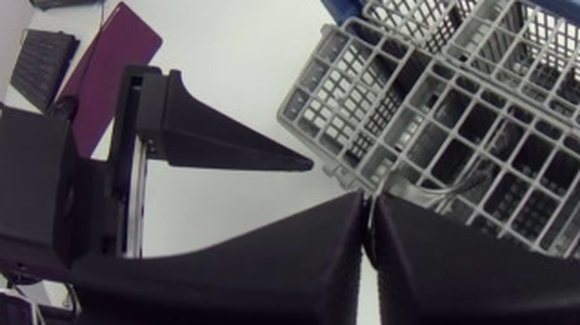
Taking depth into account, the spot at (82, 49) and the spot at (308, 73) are 69.1 cm apart.
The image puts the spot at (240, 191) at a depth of 39.2 cm.
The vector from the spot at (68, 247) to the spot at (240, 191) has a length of 25.7 cm.
